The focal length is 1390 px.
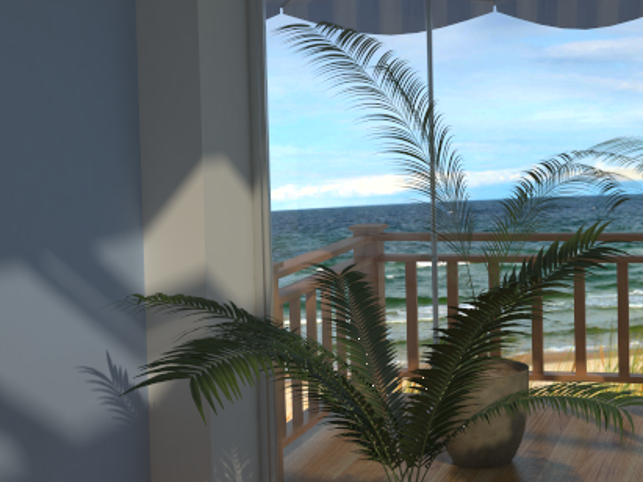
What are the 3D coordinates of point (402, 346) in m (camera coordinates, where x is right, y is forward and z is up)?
(0.27, 4.55, -0.34)

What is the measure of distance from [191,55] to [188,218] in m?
0.49

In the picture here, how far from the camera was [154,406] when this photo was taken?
4372 mm

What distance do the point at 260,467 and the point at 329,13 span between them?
1.52 meters

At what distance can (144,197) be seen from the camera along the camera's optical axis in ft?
14.1

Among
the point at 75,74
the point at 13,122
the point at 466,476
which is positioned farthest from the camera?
the point at 466,476

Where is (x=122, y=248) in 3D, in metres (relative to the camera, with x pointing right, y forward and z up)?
(-0.58, 4.19, -0.02)

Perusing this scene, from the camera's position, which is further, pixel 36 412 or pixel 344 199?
pixel 344 199

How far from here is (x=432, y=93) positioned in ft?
14.5

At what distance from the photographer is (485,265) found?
174 inches

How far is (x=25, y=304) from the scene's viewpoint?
3.68 m

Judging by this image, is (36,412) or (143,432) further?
(143,432)

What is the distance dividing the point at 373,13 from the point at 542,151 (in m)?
0.71

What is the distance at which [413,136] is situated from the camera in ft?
14.6

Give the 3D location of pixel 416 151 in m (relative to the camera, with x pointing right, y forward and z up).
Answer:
(0.31, 4.46, 0.29)

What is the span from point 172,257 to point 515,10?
1.31m

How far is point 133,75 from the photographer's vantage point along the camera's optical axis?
13.9 ft

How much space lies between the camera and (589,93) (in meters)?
4.26

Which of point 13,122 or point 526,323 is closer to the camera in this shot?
point 13,122

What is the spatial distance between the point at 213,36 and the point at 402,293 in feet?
3.35

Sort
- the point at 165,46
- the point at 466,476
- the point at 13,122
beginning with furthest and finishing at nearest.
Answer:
the point at 466,476 > the point at 165,46 > the point at 13,122

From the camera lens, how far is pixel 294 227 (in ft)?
15.1

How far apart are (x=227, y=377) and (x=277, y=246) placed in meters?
1.67
